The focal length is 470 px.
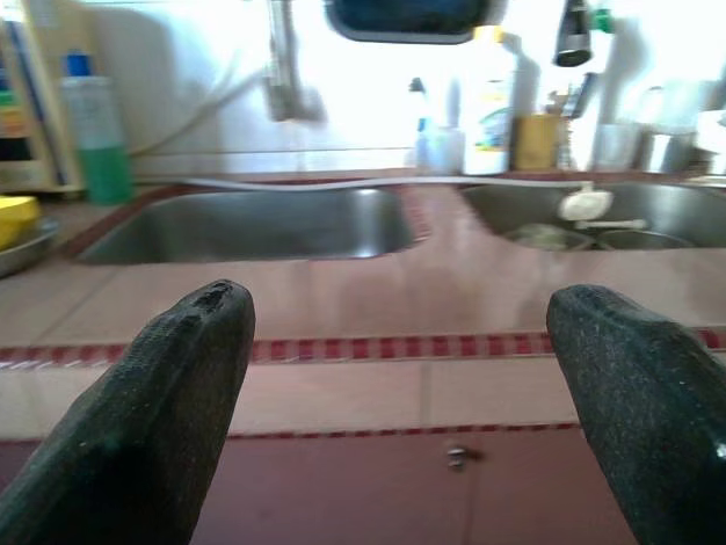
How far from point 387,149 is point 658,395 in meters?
0.799

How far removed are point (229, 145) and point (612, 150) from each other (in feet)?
2.164

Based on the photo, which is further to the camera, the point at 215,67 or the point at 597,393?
the point at 215,67

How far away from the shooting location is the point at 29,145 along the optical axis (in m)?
0.630

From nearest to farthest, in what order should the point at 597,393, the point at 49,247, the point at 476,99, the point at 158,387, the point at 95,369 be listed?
the point at 158,387
the point at 597,393
the point at 95,369
the point at 49,247
the point at 476,99

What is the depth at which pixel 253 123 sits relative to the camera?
802 millimetres

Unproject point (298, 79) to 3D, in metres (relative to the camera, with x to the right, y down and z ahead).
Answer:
(-0.109, -0.327, 0.776)

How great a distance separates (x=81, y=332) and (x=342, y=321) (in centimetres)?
19.9

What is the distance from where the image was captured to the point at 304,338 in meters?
0.339

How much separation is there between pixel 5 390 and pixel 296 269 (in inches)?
9.45

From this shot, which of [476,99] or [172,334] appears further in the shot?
[476,99]

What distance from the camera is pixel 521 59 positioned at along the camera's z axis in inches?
30.30

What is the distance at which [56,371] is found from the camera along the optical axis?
12.86 inches

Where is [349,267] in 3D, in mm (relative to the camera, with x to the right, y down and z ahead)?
(-13, -5, 446)

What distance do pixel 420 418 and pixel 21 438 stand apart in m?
0.304

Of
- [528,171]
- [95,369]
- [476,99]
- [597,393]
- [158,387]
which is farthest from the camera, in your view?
[528,171]

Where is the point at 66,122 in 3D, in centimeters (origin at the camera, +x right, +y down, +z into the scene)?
(-40.1, -20.3, 61.9)

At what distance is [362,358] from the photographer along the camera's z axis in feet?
1.065

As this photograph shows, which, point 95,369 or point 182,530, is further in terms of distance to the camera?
point 95,369

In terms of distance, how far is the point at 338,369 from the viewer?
1.074ft

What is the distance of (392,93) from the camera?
790 millimetres

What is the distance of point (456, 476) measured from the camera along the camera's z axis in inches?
18.10

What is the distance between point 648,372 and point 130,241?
0.693 metres
